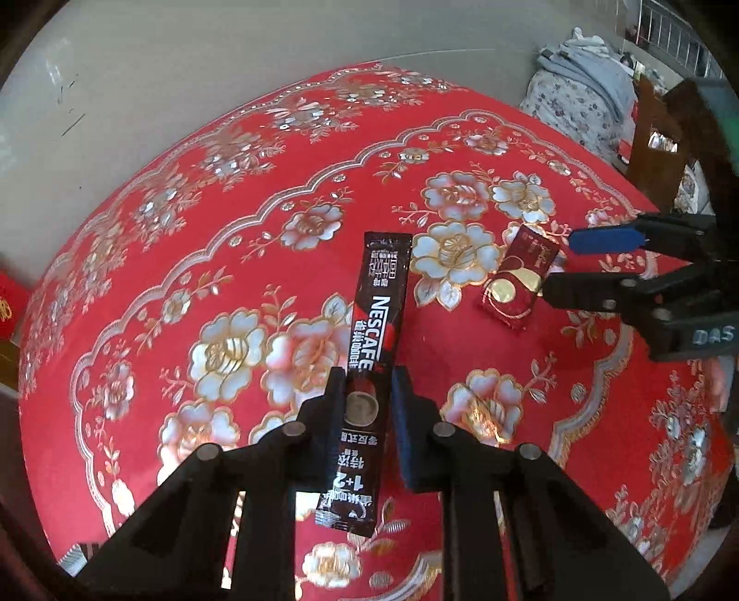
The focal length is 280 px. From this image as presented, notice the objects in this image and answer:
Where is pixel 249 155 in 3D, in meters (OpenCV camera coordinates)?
(-0.127, -0.164, 0.261)

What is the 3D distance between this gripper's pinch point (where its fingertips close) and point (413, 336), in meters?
0.038

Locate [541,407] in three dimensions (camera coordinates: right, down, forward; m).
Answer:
(0.095, 0.055, 0.125)

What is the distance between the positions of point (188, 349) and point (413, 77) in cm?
47.6

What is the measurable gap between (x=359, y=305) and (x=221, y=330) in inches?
3.72

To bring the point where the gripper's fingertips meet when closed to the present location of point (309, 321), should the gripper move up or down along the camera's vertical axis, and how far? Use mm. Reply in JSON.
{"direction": "up", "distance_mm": 25}

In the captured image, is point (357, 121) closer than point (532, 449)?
No

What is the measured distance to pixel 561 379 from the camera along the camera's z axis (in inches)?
5.14

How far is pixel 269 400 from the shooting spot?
0.463 ft

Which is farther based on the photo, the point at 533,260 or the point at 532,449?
the point at 533,260

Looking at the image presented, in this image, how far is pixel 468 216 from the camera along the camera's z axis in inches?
7.50

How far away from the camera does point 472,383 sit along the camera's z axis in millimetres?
137

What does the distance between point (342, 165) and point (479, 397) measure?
21.3cm

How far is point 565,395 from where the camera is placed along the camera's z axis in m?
0.126

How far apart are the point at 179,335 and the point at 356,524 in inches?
6.27

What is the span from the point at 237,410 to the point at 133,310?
0.138 m

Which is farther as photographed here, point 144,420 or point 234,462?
point 144,420

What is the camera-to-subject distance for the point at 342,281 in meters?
0.172

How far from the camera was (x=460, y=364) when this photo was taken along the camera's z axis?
142 mm

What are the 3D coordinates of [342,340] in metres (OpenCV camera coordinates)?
(-0.013, 0.019, 0.154)

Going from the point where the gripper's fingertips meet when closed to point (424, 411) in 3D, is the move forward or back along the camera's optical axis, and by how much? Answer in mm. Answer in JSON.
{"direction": "back", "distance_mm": 42}

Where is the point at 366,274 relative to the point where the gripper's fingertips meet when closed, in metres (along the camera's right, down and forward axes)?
(0.000, -0.050, 0.011)

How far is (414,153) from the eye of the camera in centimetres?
23.3

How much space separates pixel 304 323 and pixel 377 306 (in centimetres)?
5.0

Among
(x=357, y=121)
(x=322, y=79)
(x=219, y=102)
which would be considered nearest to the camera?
(x=357, y=121)

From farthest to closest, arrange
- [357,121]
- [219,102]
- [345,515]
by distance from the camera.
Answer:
[219,102]
[357,121]
[345,515]

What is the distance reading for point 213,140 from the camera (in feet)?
0.991
